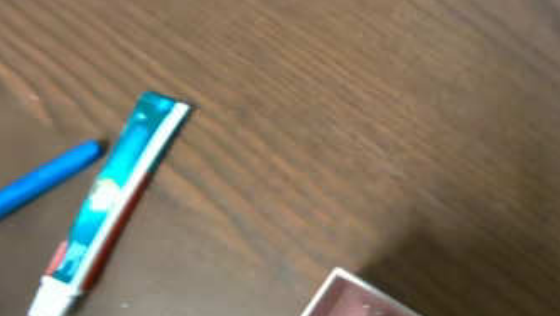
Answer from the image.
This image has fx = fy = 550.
How far is pixel (39, 232) located from pixel (156, 259)? (in cm)

Straight line: 7.3 centimetres.

How far is pixel (263, 134) located from pixel (16, 56)? (in cm)

Straight line: 17.1 centimetres.

How far is pixel (98, 303) located from pixel (248, 242)? (in cm)

Straight line: 9.2 centimetres.

How far back from the lens is pixel (16, 56)? (in cm)

Its depth is about 38.2 centimetres.

